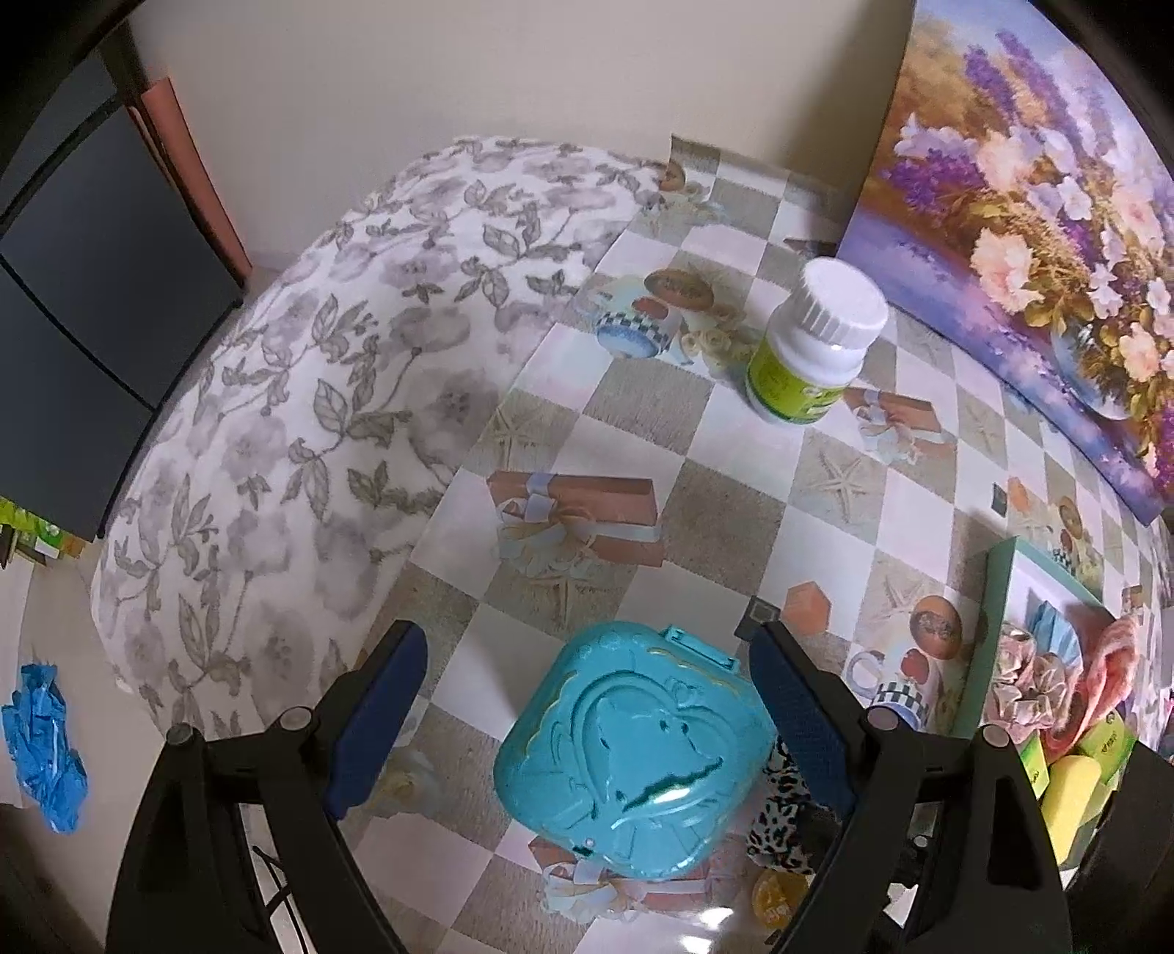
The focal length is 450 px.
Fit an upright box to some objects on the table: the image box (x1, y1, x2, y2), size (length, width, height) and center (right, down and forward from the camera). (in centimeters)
white pill bottle: [745, 258, 888, 424]; [5.3, 5.2, 10.3]; [12.2, -7.0, 22.8] cm

